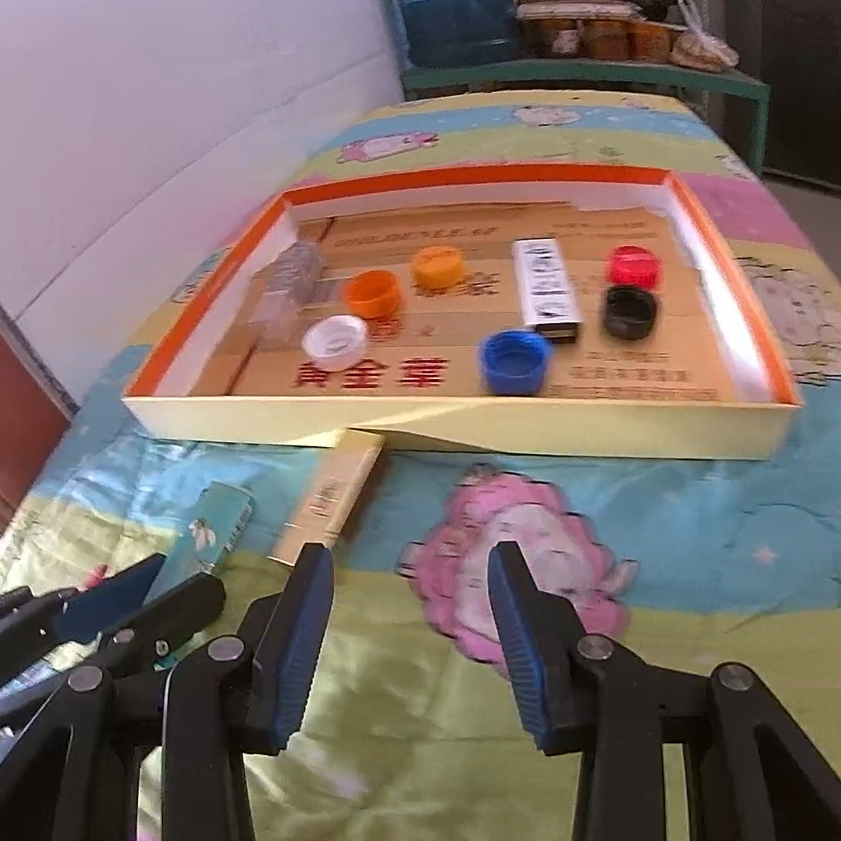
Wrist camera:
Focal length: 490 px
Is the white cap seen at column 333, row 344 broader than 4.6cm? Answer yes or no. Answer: no
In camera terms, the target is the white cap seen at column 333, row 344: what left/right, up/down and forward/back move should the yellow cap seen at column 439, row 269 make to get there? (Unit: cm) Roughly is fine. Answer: left by 5cm, then down by 5cm, then back by 2cm
